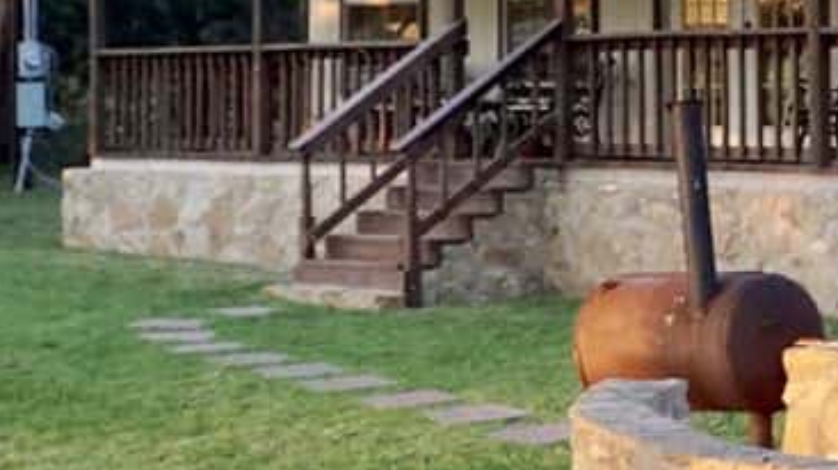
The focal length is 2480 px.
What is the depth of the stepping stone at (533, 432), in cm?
1058.6
